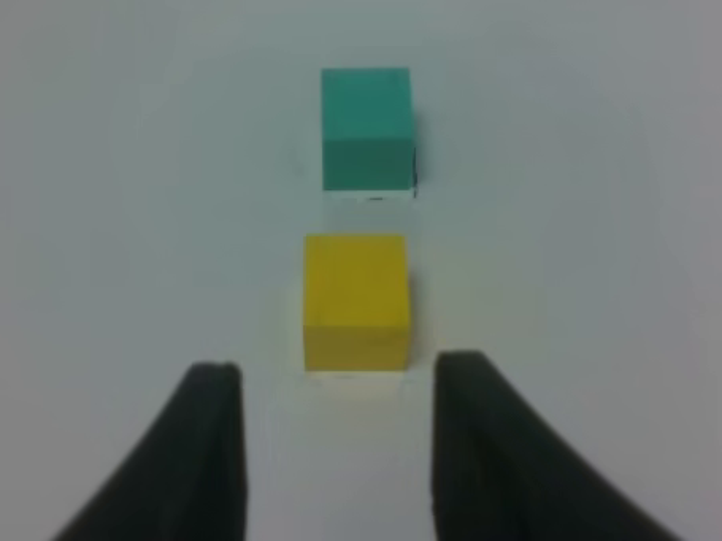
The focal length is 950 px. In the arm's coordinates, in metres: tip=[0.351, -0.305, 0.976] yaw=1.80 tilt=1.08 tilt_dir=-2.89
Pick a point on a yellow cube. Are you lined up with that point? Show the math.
Yellow cube: at (356, 300)
Going straight down, the gripper lands: below the picture
Error right in the picture ≈ 0.011 m
Error up in the picture ≈ 0.138 m
Picture right, in the arm's axes = (cos(yaw), sin(yaw)) = (cos(1.80), sin(1.80)) = (-0.227, 0.974)
Picture up, in the arm's axes = (-sin(yaw), cos(yaw)) = (-0.974, -0.227)
Move = error right × picture right + error up × picture up = 0.011 × (-0.227, 0.974) + 0.138 × (-0.974, -0.227) = (-0.137, -0.021) m
Target = tip + move = (0.351, -0.305) + (-0.137, -0.021) = (0.214, -0.326) m
Length of the move = √((-0.137)² + (-0.021)²) = 0.139 m
Lined up (within 0.02 m)? 0.139 ≥ 0.02, so no
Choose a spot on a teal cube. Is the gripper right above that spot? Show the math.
Teal cube: at (368, 127)
Going straight down, the gripper lands: below the picture
Error right in the picture ≈ 0.021 m
Error up in the picture ≈ 0.224 m
Picture right, in the arm's axes = (cos(yaw), sin(yaw)) = (cos(1.80), sin(1.80)) = (-0.227, 0.974)
Picture up, in the arm's axes = (-sin(yaw), cos(yaw)) = (-0.974, -0.227)
Move = error right × picture right + error up × picture up = 0.021 × (-0.227, 0.974) + 0.224 × (-0.974, -0.227) = (-0.223, -0.030) m
Target = tip + move = (0.351, -0.305) + (-0.223, -0.030) = (0.128, -0.335) m
Length of the move = √((-0.223)² + (-0.030)²) = 0.225 m
Lined up (within 0.02 m)? 0.225 ≥ 0.02, so no
